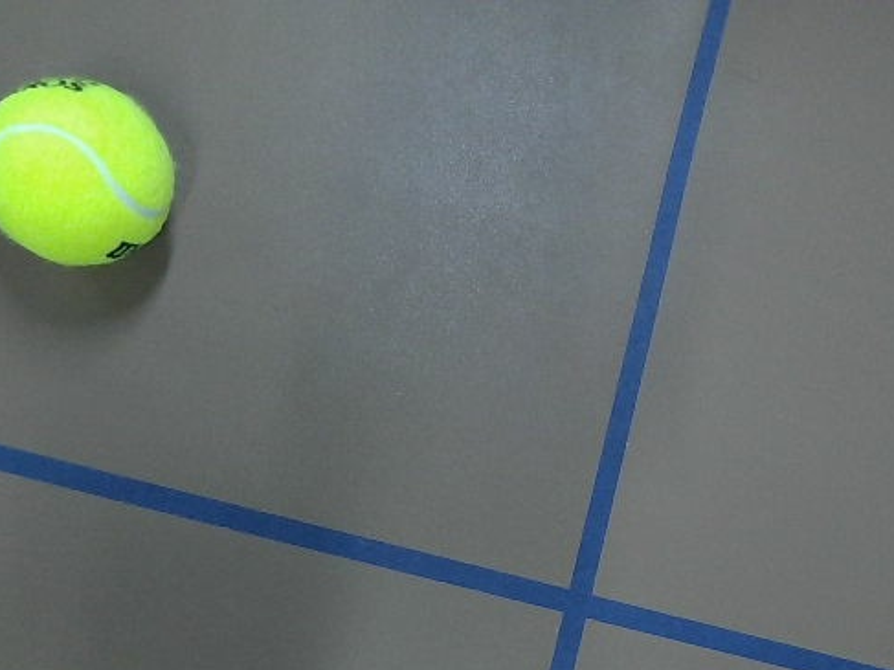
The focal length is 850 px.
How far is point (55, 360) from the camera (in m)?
0.342
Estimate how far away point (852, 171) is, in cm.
40.5
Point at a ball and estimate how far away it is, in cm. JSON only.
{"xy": [72, 160], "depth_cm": 29.1}
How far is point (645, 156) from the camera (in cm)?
39.1
